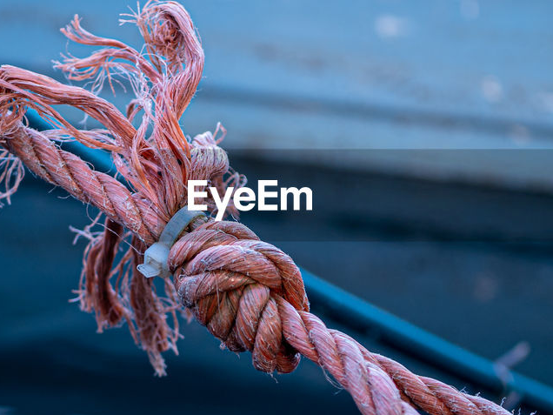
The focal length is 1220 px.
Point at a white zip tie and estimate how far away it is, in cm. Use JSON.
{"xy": [165, 243], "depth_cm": 43.9}
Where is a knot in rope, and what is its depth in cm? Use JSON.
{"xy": [240, 291], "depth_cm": 41.4}
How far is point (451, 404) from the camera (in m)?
0.415
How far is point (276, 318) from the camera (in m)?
0.413
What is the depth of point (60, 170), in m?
0.454
